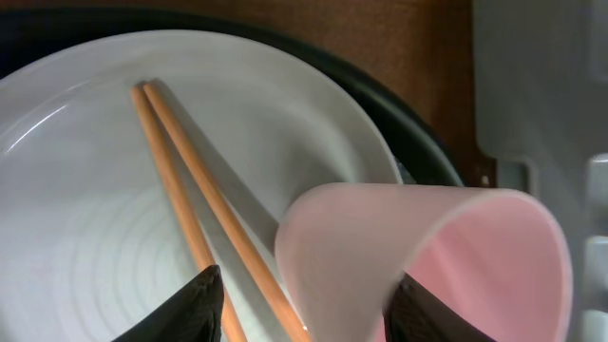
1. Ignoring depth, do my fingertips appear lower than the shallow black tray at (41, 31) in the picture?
yes
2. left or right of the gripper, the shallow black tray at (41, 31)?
left
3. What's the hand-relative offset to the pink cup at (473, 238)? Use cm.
5.6 to the right / 0.9 up / 1.0 forward
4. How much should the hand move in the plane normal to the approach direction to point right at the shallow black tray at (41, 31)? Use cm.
8.2 to the left / 6.9 up
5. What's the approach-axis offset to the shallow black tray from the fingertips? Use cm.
3.5
